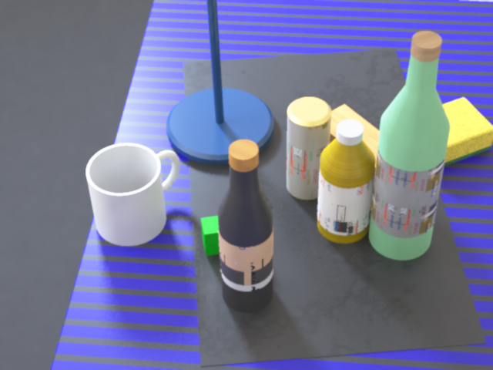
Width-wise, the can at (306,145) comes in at 4.7 centimetres.
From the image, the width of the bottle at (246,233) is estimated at 5.9 centimetres.
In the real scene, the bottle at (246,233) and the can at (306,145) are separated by 19.3 centimetres, point to point.
